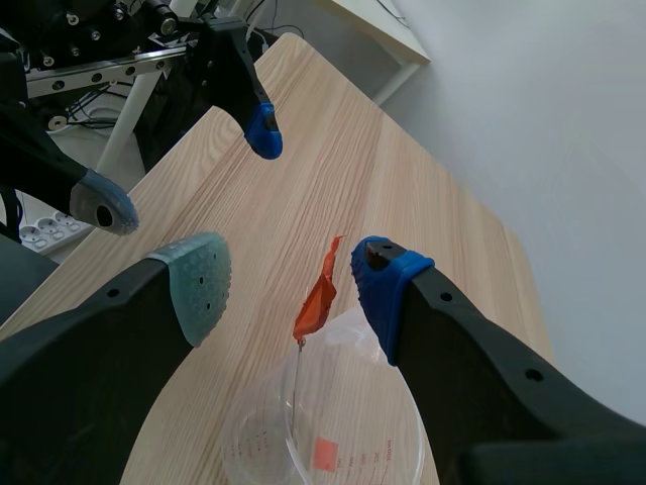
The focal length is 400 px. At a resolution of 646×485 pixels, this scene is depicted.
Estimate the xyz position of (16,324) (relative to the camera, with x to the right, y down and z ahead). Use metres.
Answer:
(-0.162, 0.044, 0.202)

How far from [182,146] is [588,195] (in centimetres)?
90.1

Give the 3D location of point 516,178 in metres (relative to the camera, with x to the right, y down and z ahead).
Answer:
(0.475, -0.158, 0.997)

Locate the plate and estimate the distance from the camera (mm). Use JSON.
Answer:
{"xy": [297, 385], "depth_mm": 290}

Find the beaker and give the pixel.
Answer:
(334, 435)

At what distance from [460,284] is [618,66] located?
69.5cm

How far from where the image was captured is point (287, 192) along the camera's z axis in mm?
402

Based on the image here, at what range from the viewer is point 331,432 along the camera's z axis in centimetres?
28.6

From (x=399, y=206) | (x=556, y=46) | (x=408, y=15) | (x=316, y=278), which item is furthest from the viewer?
(x=408, y=15)

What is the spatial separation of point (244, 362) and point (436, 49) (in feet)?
3.734

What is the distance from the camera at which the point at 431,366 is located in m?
0.075

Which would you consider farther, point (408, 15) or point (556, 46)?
point (408, 15)

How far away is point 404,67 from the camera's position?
1152 mm

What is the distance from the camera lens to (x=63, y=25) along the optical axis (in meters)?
0.201

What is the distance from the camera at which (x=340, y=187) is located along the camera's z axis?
471 mm

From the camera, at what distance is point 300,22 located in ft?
4.753

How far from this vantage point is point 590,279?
2.922ft

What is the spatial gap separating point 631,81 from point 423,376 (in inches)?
40.90

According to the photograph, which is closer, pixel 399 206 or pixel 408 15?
pixel 399 206
